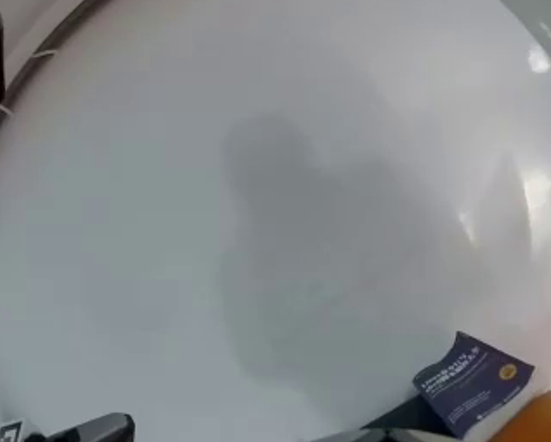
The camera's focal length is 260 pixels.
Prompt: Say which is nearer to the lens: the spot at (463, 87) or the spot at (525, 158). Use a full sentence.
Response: Depth-wise, of the spot at (463, 87) and the spot at (525, 158), the nearer is the spot at (525, 158).

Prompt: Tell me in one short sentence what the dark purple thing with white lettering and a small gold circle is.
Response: It is a flat printed item with a curled edge, like a packet or booklet.

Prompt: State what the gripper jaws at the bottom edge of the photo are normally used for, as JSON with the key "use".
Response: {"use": "grasping and holding objects"}

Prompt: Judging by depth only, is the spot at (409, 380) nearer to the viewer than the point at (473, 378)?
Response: no

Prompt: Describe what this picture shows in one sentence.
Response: A wide-angle view shows a mostly bare, shiny white surface with a soft shadow across it, a dark purple printed item at the lower right beside something orange, and parts of a gripper along the bottom edge.

